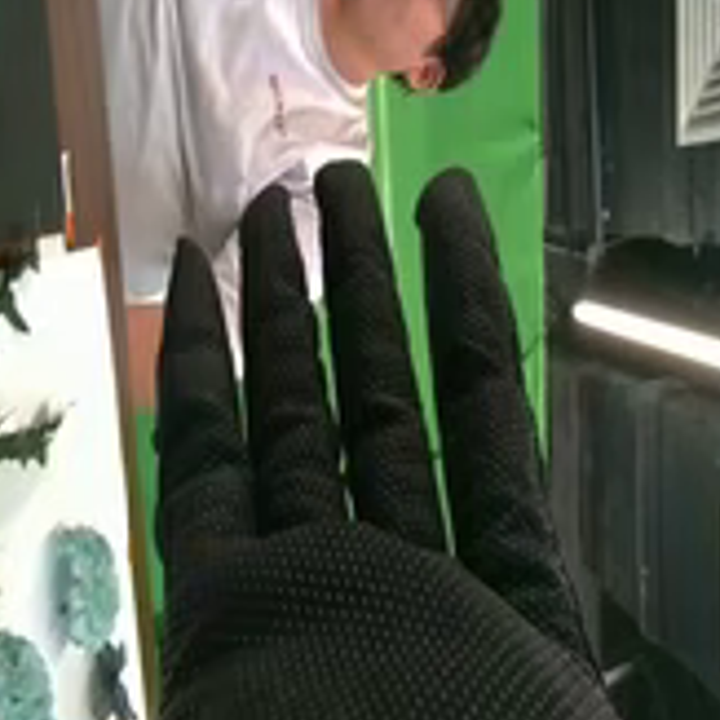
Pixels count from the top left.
In this image, the depth of point (x=651, y=355) is roughly 2.1 metres.
Between point (x=527, y=196) and point (x=611, y=134), the nearer to the camera turns out to be point (x=527, y=196).
The distance from the camera to point (x=717, y=448) is 1.9 metres.
For point (x=24, y=519) versus point (x=620, y=399), closer to the camera is point (x=24, y=519).
